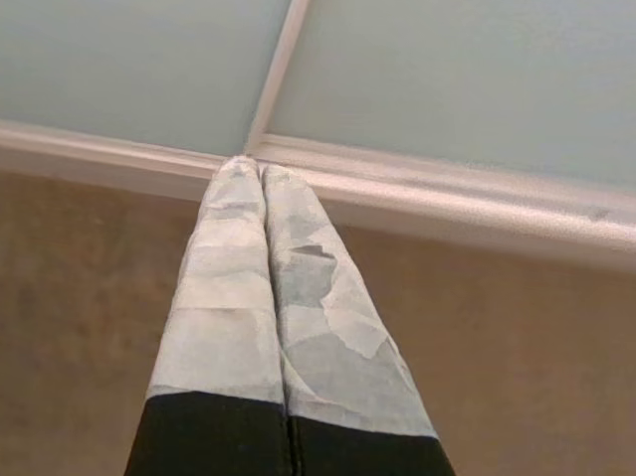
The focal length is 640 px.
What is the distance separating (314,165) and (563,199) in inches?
12.53

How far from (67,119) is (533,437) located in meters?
0.675

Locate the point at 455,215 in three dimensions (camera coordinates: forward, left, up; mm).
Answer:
(889, -174, 31)

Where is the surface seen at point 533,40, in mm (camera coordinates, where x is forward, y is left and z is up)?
(592, -183, 173)

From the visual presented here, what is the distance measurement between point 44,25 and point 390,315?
531 millimetres

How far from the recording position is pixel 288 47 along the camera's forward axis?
1.934ft

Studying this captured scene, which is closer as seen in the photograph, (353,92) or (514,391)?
(353,92)

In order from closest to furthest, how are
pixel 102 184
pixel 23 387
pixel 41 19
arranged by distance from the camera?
pixel 41 19 → pixel 23 387 → pixel 102 184

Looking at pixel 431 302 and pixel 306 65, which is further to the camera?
pixel 431 302

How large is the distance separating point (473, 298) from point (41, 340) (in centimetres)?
54.8

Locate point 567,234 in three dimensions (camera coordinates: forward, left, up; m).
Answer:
(0.936, -0.328, 0.007)

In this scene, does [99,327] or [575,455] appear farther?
[575,455]

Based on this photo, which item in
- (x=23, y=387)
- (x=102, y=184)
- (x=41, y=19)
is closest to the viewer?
(x=41, y=19)

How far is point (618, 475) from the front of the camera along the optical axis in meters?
0.846

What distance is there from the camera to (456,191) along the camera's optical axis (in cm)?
84.6

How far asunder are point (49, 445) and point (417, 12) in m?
0.560

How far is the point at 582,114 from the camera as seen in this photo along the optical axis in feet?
2.296

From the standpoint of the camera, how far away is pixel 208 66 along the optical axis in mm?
629

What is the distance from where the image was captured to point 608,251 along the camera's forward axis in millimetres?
972

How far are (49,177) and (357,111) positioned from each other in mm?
387

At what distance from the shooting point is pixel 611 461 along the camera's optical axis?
2.791ft

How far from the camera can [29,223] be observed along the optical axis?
727 millimetres

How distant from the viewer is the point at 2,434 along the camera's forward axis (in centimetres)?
63.3
